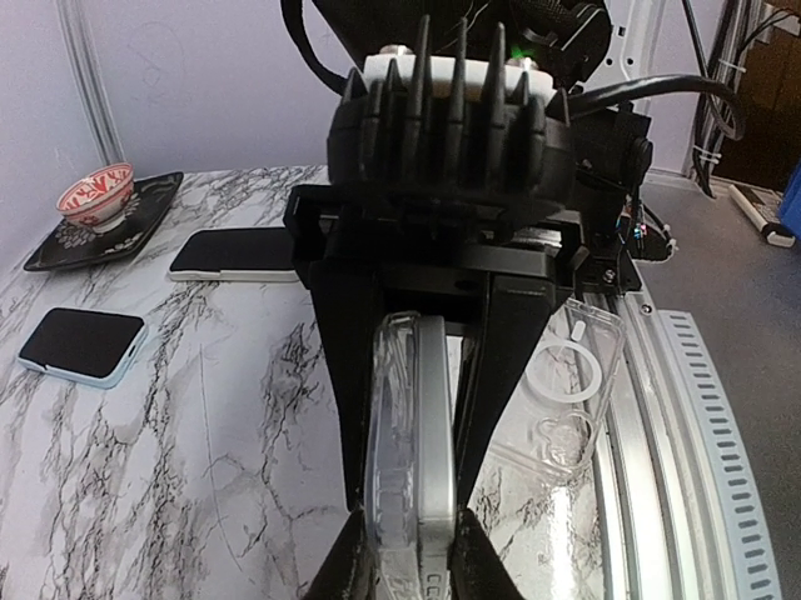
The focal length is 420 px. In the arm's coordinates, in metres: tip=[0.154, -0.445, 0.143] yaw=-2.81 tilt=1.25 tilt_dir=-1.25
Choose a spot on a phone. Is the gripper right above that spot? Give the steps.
Phone: at (84, 346)
Spot straight below the gripper: (412, 528)
Error right in the picture ≈ -0.288 m
Error up in the picture ≈ 0.166 m
Picture right, in the arm's axes = (cos(yaw), sin(yaw)) = (cos(-2.81), sin(-2.81)) = (-0.946, -0.326)
Picture up, in the arm's axes = (-sin(yaw), cos(yaw)) = (0.326, -0.946)
Move = error right × picture right + error up × picture up = -0.288 × (-0.946, -0.326) + 0.166 × (0.326, -0.946) = (0.327, -0.063) m
New position = tip + move = (0.154, -0.445) + (0.327, -0.063) = (0.481, -0.508) m
Distance to move = √(0.327² + (-0.063)²) = 0.333 m
Lined up (within 0.02 m)? 0.333 ≥ 0.02, so no
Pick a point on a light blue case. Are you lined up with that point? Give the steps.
Light blue case: at (120, 369)
Spot straight below the gripper: (412, 528)
Error right in the picture ≈ -0.235 m
Error up in the picture ≈ 0.147 m
Picture right, in the arm's axes = (cos(yaw), sin(yaw)) = (cos(-2.81), sin(-2.81)) = (-0.946, -0.326)
Picture up, in the arm's axes = (-sin(yaw), cos(yaw)) = (0.326, -0.946)
Move = error right × picture right + error up × picture up = -0.235 × (-0.946, -0.326) + 0.147 × (0.326, -0.946) = (0.270, -0.062) m
New position = tip + move = (0.154, -0.445) + (0.270, -0.062) = (0.424, -0.507) m
Distance to move = √(0.270² + (-0.062)²) = 0.277 m
Lined up (within 0.02 m)? 0.277 ≥ 0.02, so no
